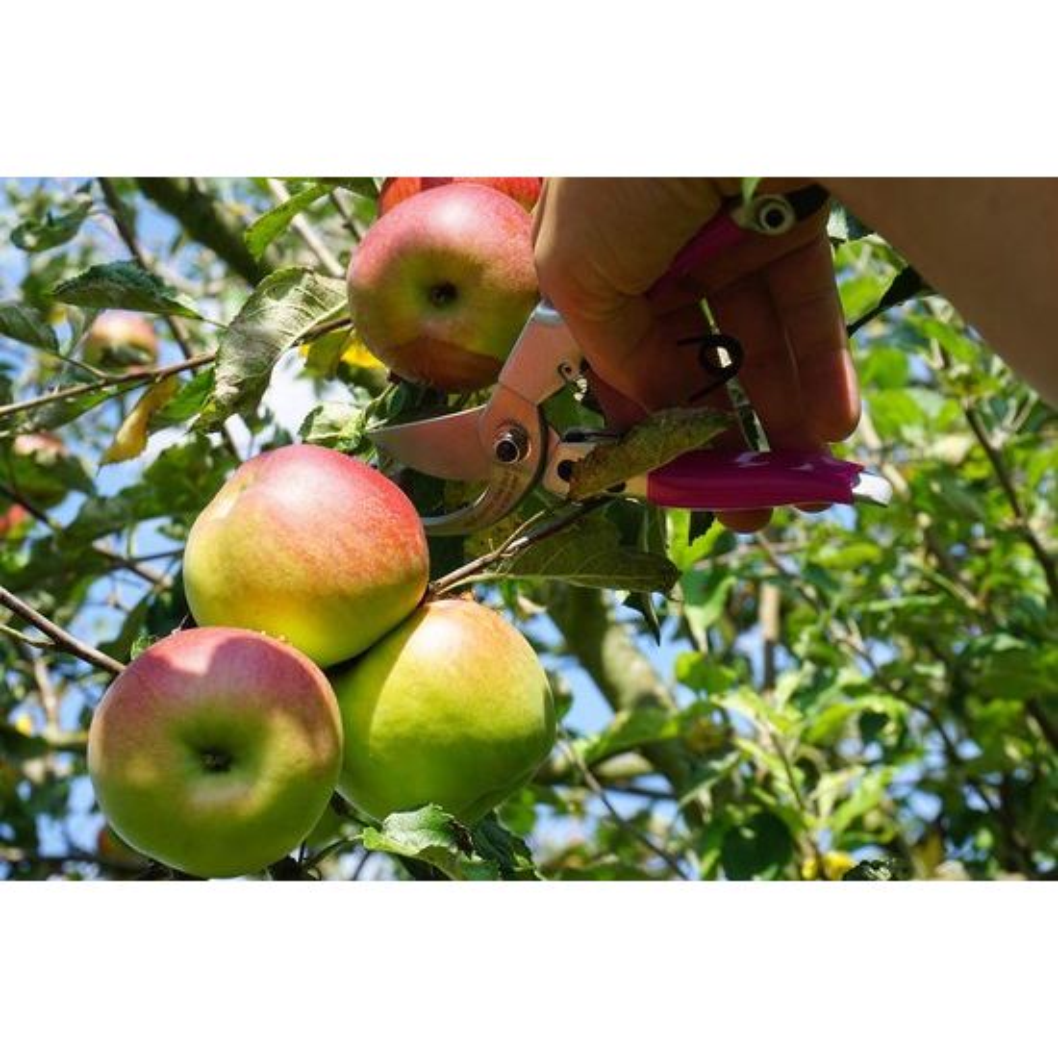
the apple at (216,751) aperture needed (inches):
3.1
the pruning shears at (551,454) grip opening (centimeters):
7.1
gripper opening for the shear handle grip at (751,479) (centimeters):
1.9
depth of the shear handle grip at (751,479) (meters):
0.813
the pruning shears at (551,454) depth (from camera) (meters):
0.863
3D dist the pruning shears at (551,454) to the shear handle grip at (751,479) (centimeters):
8.3
